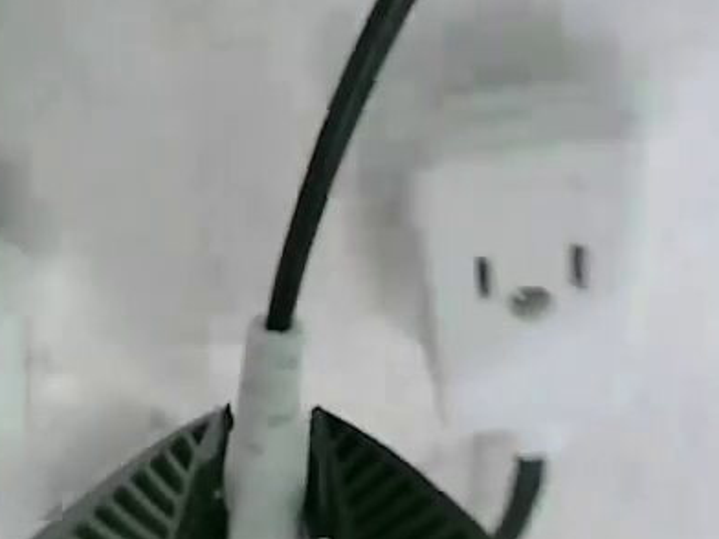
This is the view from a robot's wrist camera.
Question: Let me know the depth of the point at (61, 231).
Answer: ~134 mm

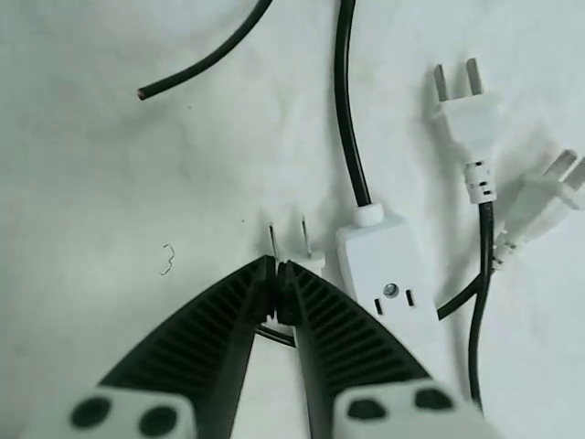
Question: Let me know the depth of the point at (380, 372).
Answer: ~86 mm

